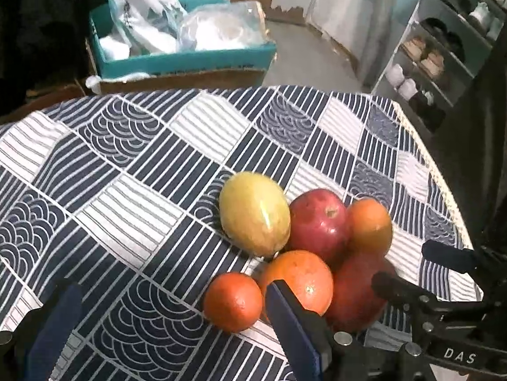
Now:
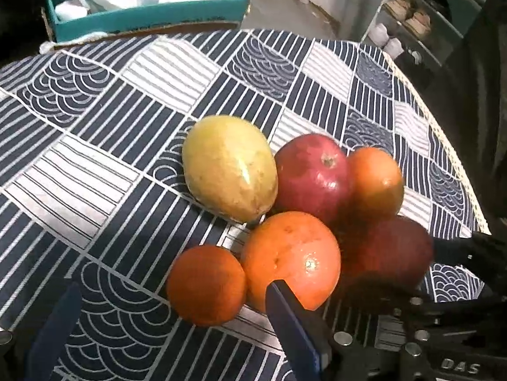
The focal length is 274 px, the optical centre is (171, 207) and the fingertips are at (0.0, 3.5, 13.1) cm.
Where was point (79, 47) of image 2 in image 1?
[130, 92]
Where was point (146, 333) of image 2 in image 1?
[184, 336]
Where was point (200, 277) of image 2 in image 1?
[227, 295]
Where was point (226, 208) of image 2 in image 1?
[250, 245]
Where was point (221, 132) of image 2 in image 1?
[251, 187]
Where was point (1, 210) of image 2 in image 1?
[72, 233]
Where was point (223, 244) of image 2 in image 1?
[246, 271]
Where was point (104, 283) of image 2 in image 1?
[154, 296]
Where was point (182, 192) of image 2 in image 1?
[216, 229]
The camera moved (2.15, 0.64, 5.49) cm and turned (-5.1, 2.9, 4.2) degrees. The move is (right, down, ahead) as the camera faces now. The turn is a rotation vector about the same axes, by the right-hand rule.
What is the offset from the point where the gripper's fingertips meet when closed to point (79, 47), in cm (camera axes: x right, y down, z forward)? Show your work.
In image 1: (130, 92)
Lens distortion: too large to triangulate
Depth by eye ≈ 23.0 cm
Right of the camera ≈ -9.3 cm
Down from the camera ≈ -16.2 cm
Offset = (right, down, depth) - fingertips = (-9.3, -16.2, 23.0) - (0.0, 3.5, 13.1) = (-9.3, -19.7, 9.9) cm
Is that point where the fingertips would close? no
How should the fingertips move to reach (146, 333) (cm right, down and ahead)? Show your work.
In image 1: (184, 336)
Lens distortion: too large to triangulate
Depth by eye ≈ 15.3 cm
Right of the camera ≈ -1.5 cm
Down from the camera ≈ 7.6 cm
Offset = (right, down, depth) - fingertips = (-1.5, 7.6, 15.3) - (0.0, 3.5, 13.1) = (-1.5, 4.1, 2.2) cm
Is that point where the fingertips would close? no
